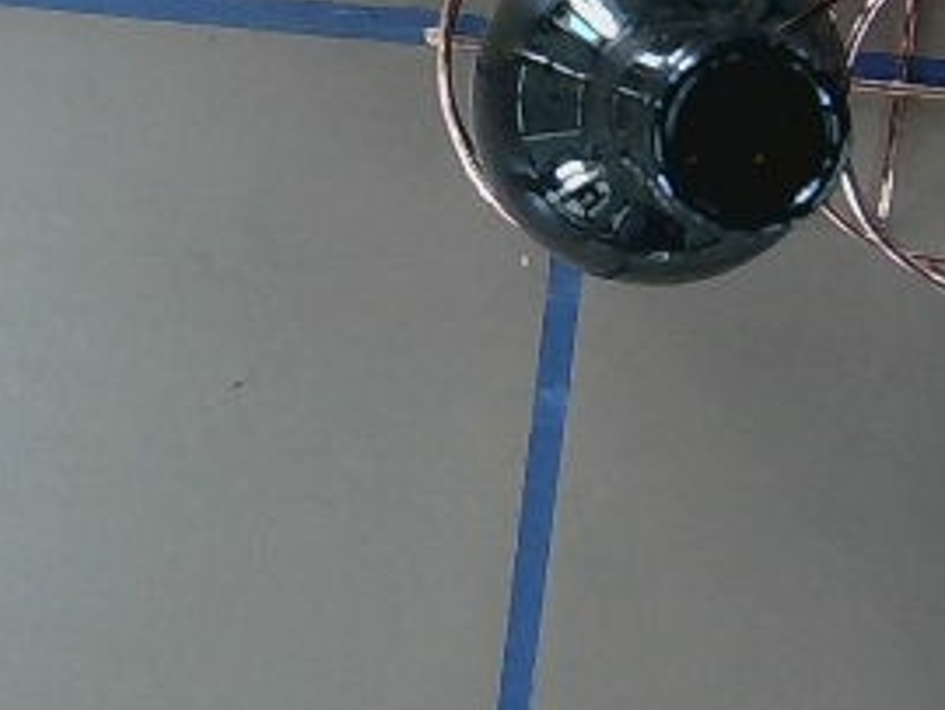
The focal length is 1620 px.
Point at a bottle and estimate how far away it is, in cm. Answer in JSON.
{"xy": [663, 89], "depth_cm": 21.3}
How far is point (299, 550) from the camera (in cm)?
48.9
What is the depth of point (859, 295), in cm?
47.1
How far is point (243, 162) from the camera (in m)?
0.471
